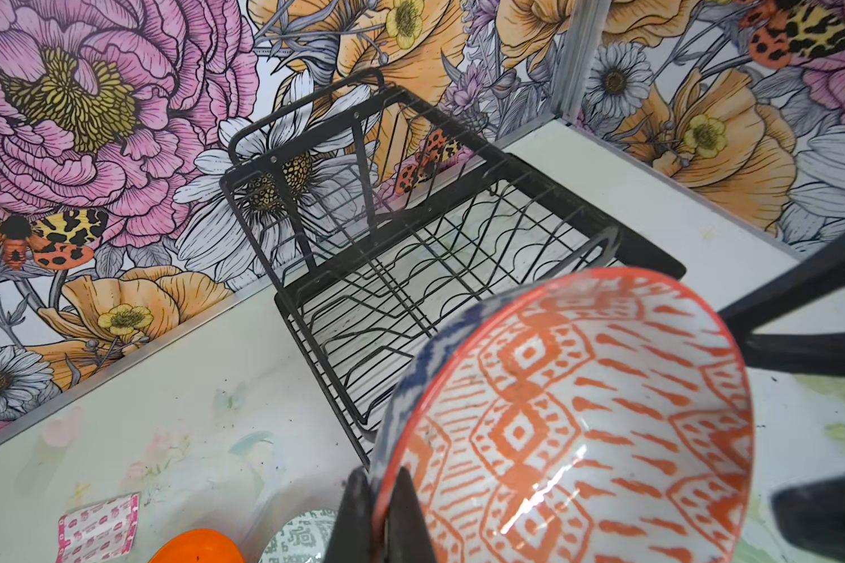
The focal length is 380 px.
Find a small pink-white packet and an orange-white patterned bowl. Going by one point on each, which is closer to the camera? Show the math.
Small pink-white packet: pixel (98, 528), depth ≈ 42.8 cm
Orange-white patterned bowl: pixel (571, 449), depth ≈ 13.5 cm
Comparison: 13.5 < 42.8
Answer: orange-white patterned bowl
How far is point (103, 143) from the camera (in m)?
0.396
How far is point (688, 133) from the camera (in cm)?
60.1
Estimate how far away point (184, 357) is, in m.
0.539
